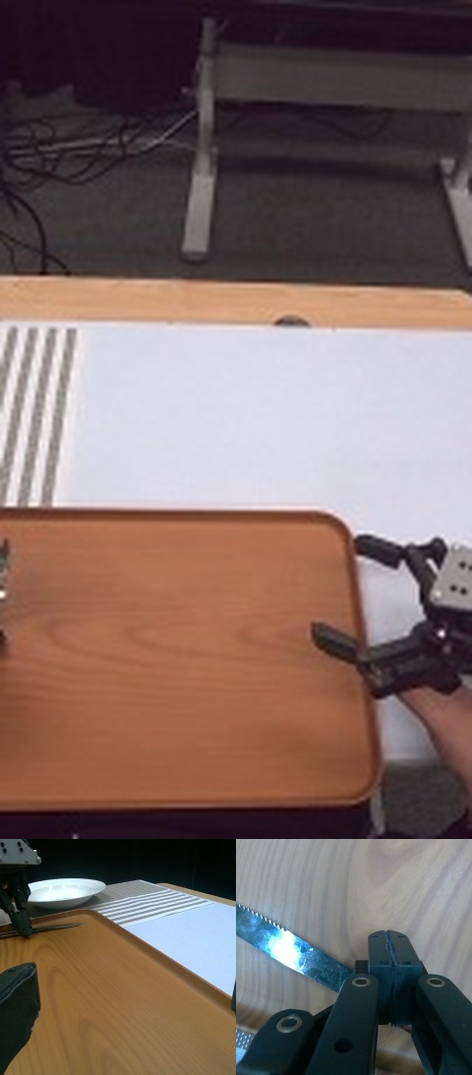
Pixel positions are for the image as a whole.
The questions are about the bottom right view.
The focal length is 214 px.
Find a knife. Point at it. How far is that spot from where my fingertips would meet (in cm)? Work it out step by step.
Where the fingertips would meet: at (389, 960), depth ≈ 11.2 cm
Knife: at (267, 939), depth ≈ 10.7 cm
Ahead = object depth − fingertip depth = 10.7 − 11.2 = -0.5 cm
Right of the fingertips ≈ -6.2 cm
Down from the fingertips ≈ -1.1 cm
Total distance = √(ahead² + right² + down²) = √((-0.5)² + (-6.2)² + (-1.1)²) = 6.3 cm
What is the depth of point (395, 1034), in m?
0.111
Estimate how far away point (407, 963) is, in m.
0.081
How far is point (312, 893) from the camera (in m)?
0.109
